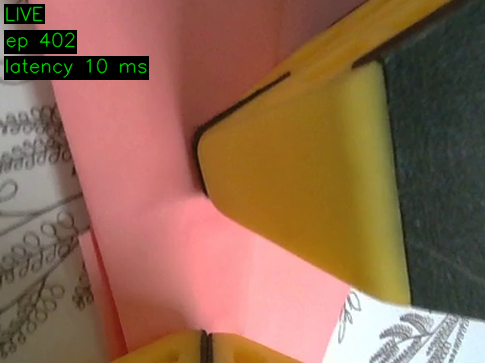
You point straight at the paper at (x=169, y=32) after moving 0.01 meters to the left and 0.06 meters up.
